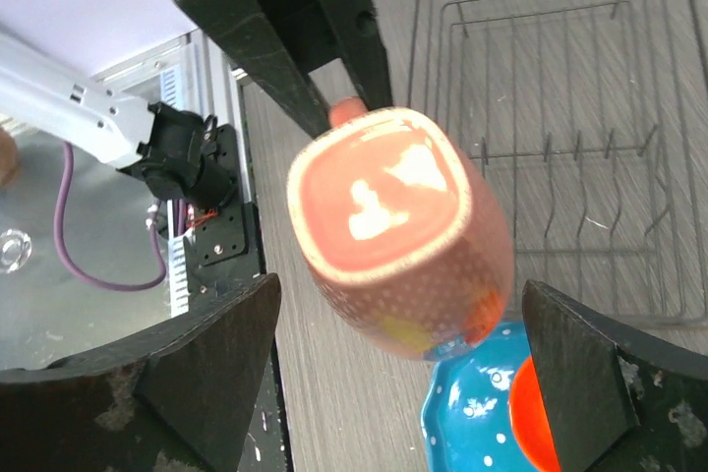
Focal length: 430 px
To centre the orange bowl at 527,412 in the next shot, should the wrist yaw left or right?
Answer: right
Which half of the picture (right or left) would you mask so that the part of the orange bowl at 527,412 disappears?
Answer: right
